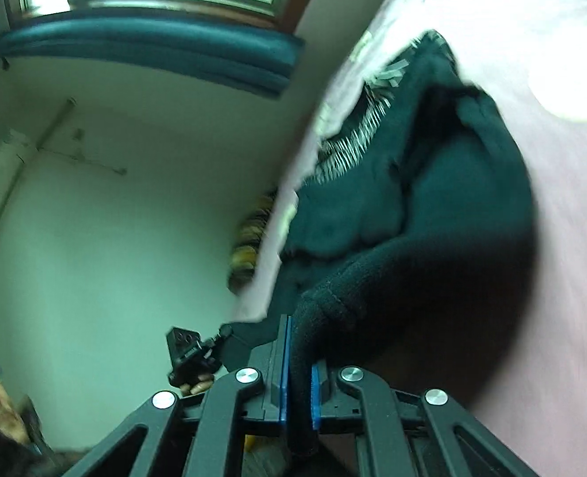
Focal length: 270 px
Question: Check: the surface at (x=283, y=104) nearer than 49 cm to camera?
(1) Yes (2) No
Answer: 2

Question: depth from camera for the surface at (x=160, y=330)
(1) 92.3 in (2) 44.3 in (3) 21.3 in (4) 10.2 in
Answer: 2

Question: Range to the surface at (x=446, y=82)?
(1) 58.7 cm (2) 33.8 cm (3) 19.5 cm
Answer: 3

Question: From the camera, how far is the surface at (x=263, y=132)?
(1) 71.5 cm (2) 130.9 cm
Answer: 2

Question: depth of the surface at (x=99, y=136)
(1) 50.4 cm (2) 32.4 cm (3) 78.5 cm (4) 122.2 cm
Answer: 4

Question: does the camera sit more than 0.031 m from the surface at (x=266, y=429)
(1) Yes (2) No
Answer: 1

